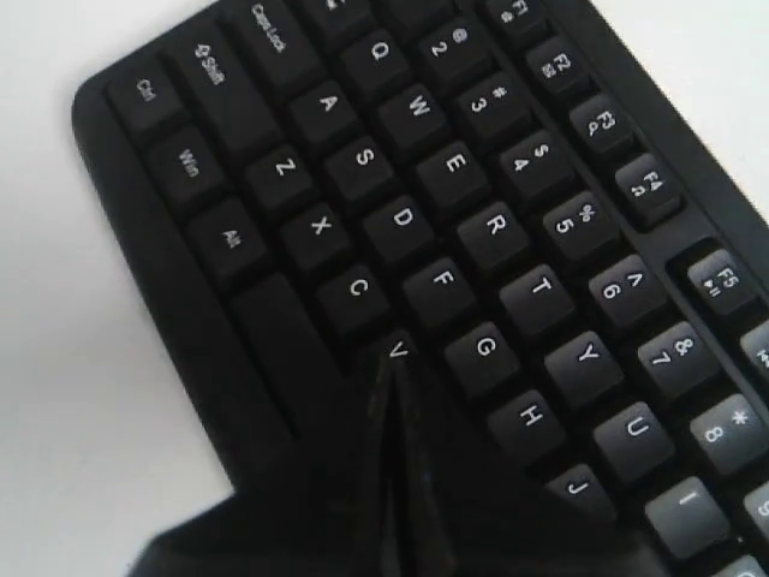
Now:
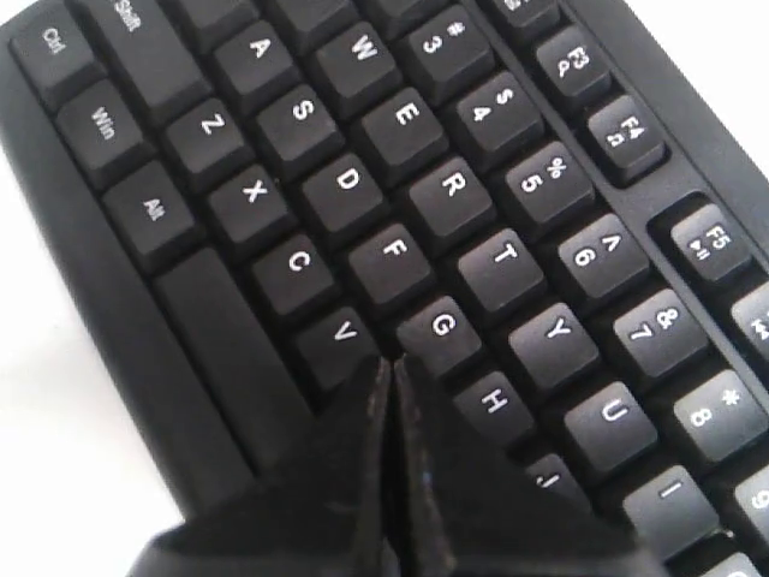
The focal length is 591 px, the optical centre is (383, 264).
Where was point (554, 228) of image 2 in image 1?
[585, 265]
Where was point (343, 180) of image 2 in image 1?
[398, 218]
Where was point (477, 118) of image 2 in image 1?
[517, 168]
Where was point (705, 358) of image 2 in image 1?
[717, 383]
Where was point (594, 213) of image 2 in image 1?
[620, 253]
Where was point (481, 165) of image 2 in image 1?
[520, 208]
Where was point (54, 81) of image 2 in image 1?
[145, 124]
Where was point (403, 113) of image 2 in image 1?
[452, 162]
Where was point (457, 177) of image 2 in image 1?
[499, 218]
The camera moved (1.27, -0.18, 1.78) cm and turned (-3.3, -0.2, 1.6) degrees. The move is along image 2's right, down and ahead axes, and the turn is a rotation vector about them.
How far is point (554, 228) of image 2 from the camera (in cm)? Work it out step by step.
Same point in image 1: (585, 265)
Lens distortion: small
Without the rotation = (585, 265) rotated by (3.3, 0.2, -1.6) degrees = (587, 225)
Shift in x = 587 − 554 = 33 px
Pixels from centre = 587 − 383 = 204 px
Depth = (focal length × move right − pixels from centre × move ahead) / shift = (591 × 1.27 − 204 × 1.78) / 33 = (750.57 − 363.12) / 33 = 387.45 / 33 = 11.7 cm
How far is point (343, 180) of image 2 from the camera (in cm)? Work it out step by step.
Same point in image 1: (398, 218)
Lens distortion: small
Without the rotation = (398, 218) rotated by (3.3, 0.2, -1.6) degrees = (398, 183)
Shift in x = 398 − 343 = 55 px
Pixels from centre = 398 − 383 = 15 px
Depth = (focal length × move right − pixels from centre × move ahead) / shift = (591 × 1.27 − 15 × 1.78) / 55 = (750.57 − 26.7) / 55 = 723.87 / 55 = 13.2 cm
